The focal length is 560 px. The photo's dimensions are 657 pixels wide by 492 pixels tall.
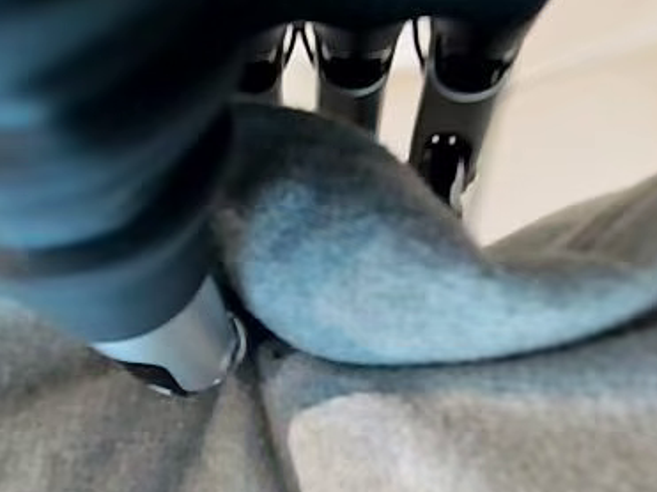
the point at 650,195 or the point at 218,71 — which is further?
the point at 650,195

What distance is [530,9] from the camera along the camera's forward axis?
0.090 m

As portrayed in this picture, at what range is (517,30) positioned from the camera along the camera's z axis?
0.097 metres

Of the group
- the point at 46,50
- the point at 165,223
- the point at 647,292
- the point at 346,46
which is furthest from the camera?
the point at 346,46

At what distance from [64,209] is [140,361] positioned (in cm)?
3.2

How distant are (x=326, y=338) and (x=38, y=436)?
4.9 cm

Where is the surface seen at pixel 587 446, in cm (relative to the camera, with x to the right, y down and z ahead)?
(3.7, 2.9, 8.6)

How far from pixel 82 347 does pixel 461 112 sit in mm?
90

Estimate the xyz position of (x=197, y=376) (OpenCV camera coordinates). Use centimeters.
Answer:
(-2.1, 2.1, 8.8)

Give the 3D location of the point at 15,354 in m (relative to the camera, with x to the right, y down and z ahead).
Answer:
(-0.048, 0.017, 0.080)

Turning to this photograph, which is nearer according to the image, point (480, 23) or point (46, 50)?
point (46, 50)

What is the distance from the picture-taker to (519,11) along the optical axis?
0.296 ft

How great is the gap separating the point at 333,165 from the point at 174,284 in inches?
1.19

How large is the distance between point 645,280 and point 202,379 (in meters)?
0.066

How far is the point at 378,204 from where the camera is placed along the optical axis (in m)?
0.085

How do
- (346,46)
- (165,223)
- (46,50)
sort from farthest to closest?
(346,46)
(165,223)
(46,50)

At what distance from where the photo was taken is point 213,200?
0.247 ft

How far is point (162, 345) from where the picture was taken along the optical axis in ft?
0.261

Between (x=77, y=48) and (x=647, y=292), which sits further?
(x=647, y=292)

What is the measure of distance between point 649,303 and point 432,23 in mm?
52

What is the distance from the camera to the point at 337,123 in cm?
9.4

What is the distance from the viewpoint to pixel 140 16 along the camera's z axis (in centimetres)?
5.3

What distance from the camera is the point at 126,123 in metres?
0.056
